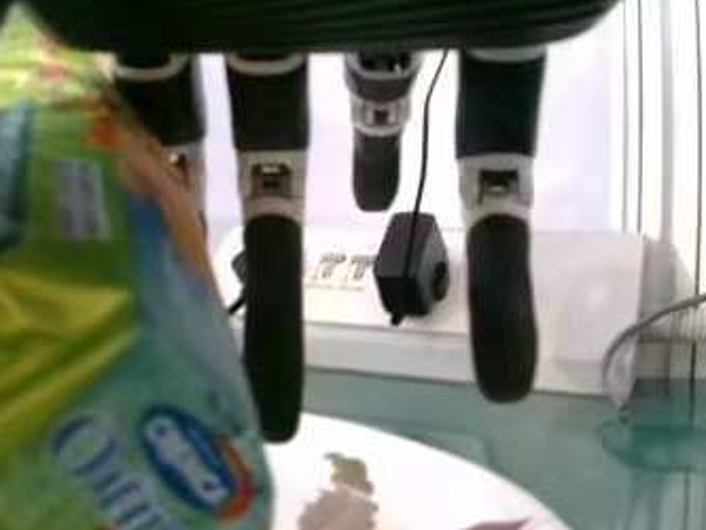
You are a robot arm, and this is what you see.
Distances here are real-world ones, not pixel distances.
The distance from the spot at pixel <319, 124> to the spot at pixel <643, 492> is 434 mm.
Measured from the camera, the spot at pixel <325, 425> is 275 mm away.
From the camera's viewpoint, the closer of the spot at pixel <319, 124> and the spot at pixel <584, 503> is the spot at pixel <584, 503>.
